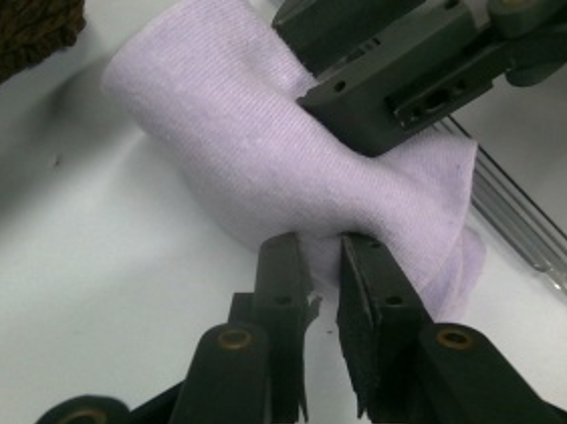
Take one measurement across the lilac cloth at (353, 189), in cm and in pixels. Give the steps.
True size ≈ 9.7 cm
Opposite edges: (123, 48), (479, 267)
Apparent size = √((479 − 123)² + (267 − 48)²) = 418 px
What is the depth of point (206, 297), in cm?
11.6
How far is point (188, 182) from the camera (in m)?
0.12
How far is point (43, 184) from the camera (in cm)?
11.3
